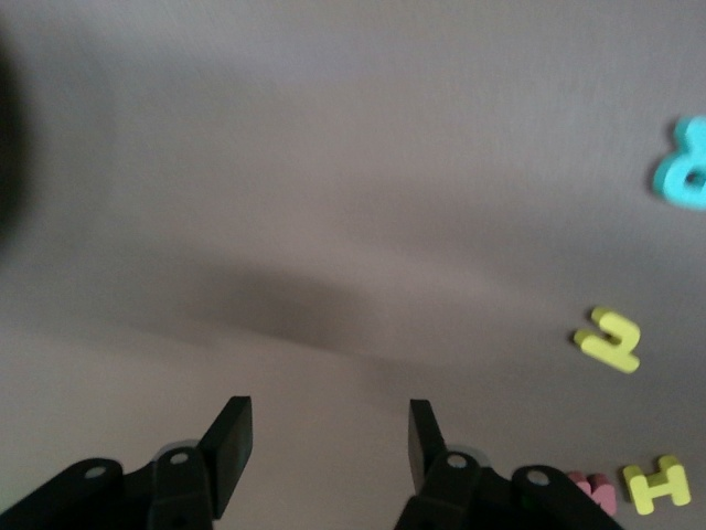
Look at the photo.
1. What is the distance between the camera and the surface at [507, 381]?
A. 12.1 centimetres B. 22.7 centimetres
B
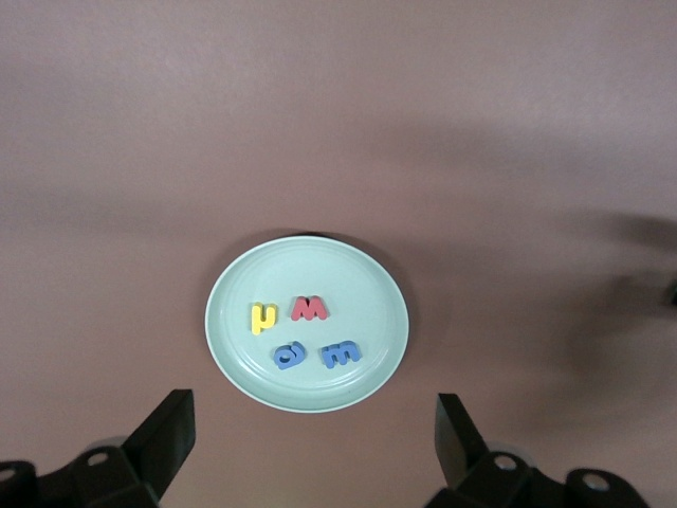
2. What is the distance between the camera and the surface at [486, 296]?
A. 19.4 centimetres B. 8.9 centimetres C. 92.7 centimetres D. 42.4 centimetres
D
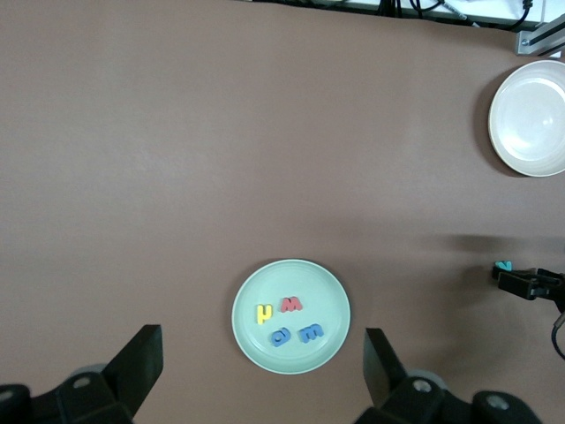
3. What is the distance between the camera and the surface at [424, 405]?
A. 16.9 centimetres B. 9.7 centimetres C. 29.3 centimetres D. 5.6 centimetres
B
